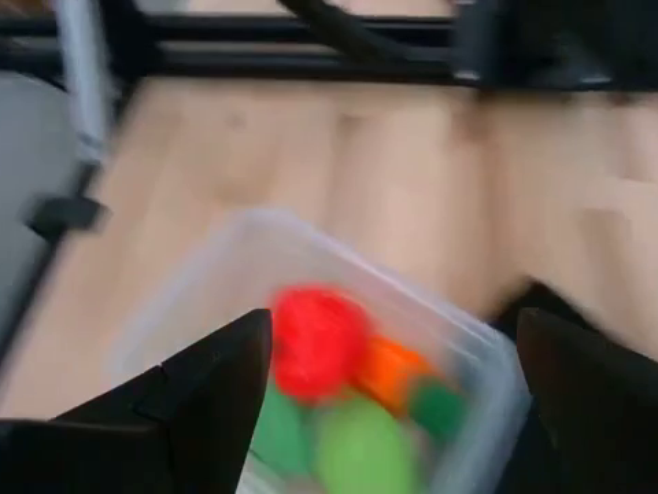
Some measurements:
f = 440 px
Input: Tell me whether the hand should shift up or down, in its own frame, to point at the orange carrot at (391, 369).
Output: The gripper should go down.
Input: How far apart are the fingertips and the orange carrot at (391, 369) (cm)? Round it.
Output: 13 cm, roughly.
